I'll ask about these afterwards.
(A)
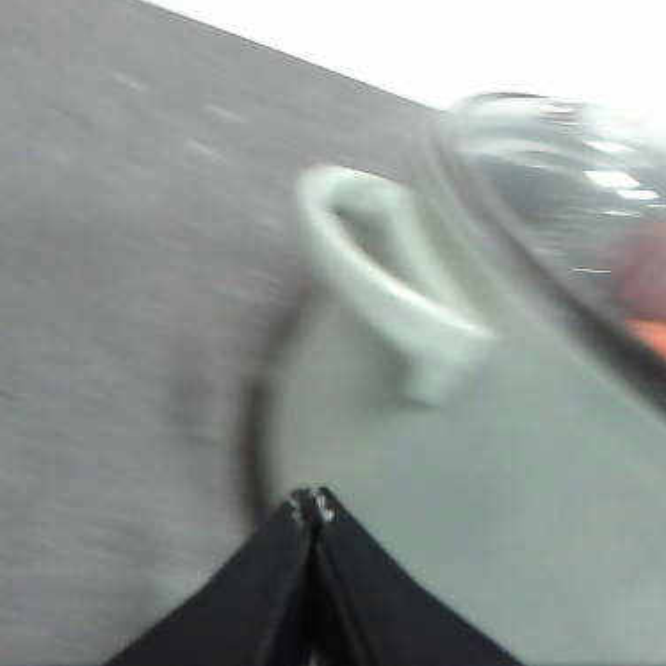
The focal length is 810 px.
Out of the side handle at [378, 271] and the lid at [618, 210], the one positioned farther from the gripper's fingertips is the lid.
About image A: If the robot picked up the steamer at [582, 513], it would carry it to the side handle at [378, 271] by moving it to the left in the frame.
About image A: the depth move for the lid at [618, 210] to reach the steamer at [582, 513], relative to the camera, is closer
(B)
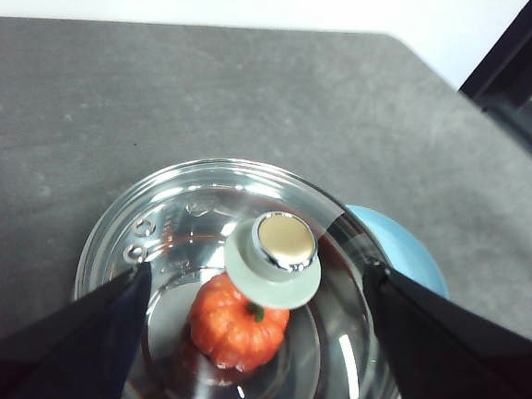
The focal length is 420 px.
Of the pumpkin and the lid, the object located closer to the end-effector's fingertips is the pumpkin.
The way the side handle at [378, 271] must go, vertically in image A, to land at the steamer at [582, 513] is down.
